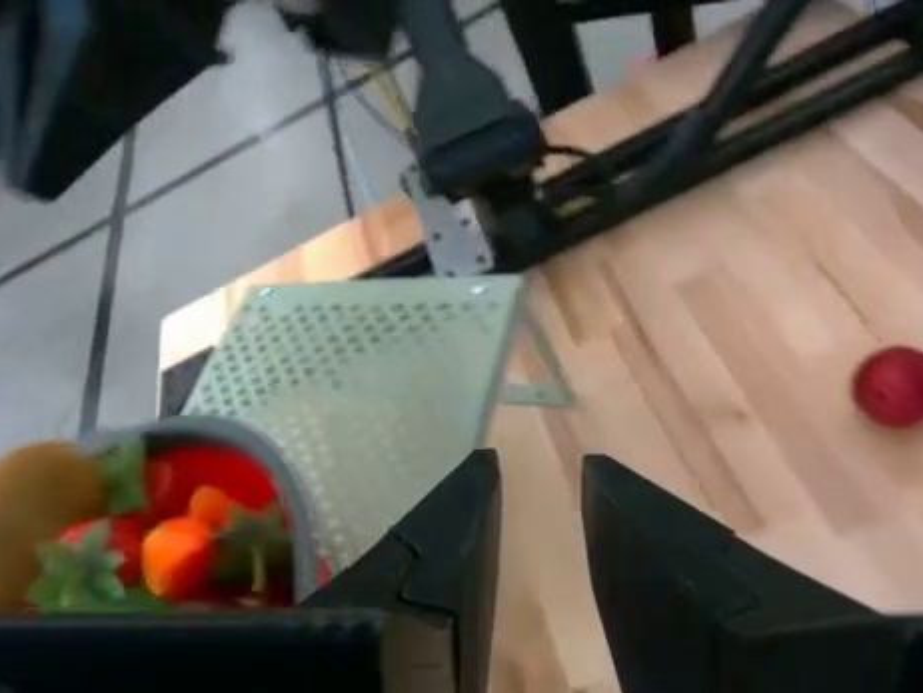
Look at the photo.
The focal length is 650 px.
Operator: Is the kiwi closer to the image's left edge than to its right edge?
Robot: yes
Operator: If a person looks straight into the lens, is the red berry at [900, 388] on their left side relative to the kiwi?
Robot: yes
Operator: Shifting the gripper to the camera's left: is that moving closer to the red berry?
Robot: no
